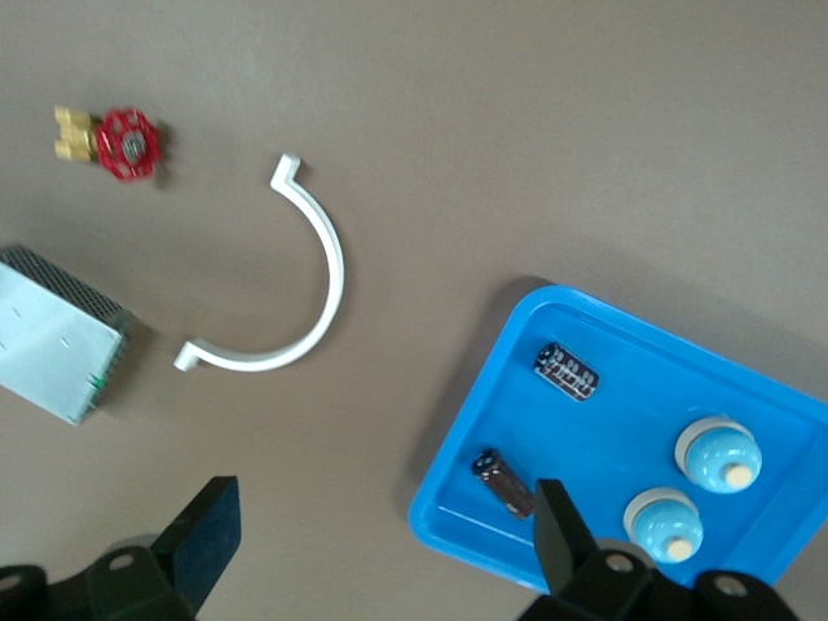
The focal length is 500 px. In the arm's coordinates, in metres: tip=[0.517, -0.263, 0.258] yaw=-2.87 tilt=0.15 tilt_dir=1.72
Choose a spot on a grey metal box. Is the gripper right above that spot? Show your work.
Grey metal box: pixel (56, 337)
Going straight down, the gripper lands at: (411, 315)
Error right in the picture ≈ -0.281 m
Error up in the picture ≈ -0.004 m
Picture right, in the arm's axes = (cos(yaw), sin(yaw)) = (cos(-2.87), sin(-2.87)) = (-0.963, -0.268)
Picture up, in the arm's axes = (-sin(yaw), cos(yaw)) = (0.268, -0.963)
Move = error right × picture right + error up × picture up = -0.281 × (-0.963, -0.268) + (-0.004) × (0.268, -0.963) = (0.270, 0.079) m
Goal = tip + move = (0.517, -0.263) + (0.270, 0.079) = (0.787, -0.184) m
Distance to move = √(0.270² + 0.079²) = 0.281 m
Lined up (within 0.02 m)? 0.281 ≥ 0.02, so no
